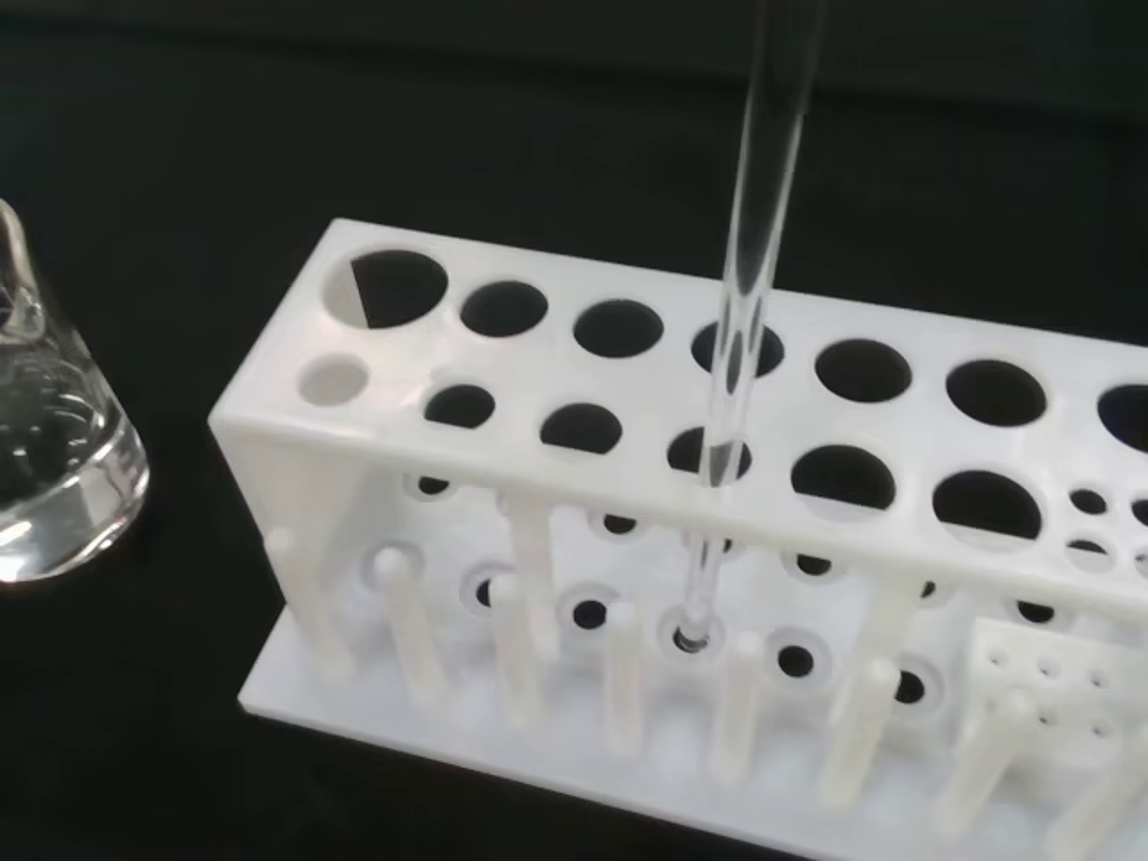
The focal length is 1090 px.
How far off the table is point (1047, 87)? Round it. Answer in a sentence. Its height is 0 cm.
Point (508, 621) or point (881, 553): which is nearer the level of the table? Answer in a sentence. Point (508, 621) is lower.
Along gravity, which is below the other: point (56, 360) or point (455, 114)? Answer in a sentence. Point (455, 114) is lower.
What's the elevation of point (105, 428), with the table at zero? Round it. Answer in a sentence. It's 3 cm up.
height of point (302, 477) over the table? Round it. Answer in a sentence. It's 6 cm up.
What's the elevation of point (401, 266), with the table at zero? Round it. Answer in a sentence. It's 8 cm up.
